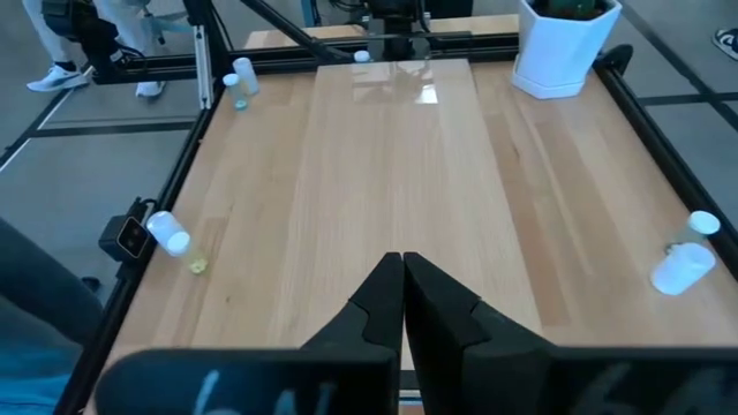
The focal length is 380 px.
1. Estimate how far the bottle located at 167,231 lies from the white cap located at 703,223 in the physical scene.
61 centimeters
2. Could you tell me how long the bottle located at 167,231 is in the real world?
9 centimeters
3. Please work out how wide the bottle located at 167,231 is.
3 centimeters
